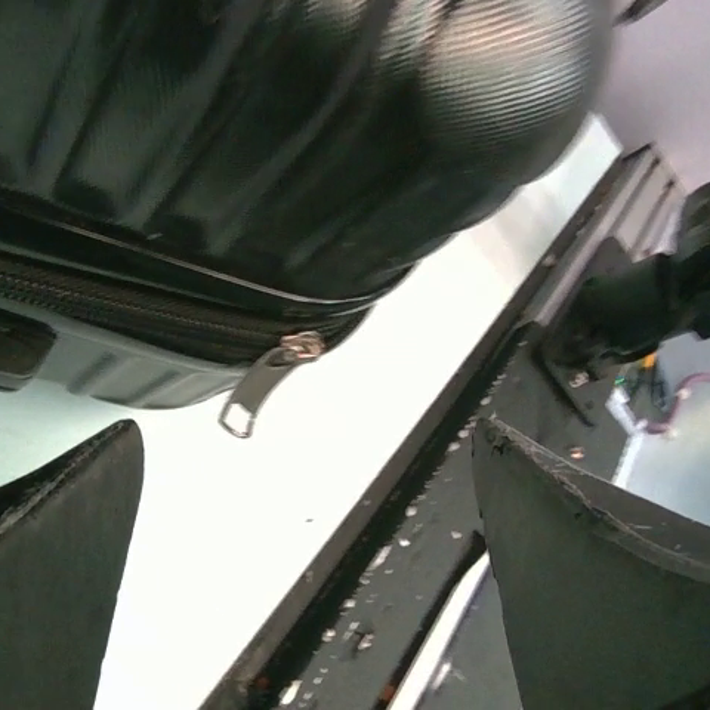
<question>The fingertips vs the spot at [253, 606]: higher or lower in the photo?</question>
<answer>The fingertips are higher in the photo.</answer>
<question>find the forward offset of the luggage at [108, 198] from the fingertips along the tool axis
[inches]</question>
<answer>About 1.0 in, forward only.</answer>
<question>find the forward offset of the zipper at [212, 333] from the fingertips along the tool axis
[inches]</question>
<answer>About 1.2 in, forward only.</answer>
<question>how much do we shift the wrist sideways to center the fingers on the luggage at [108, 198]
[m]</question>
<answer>About 0.040 m to the left.</answer>
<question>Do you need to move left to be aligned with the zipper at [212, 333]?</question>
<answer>yes</answer>
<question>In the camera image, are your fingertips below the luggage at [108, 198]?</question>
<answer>Yes.</answer>
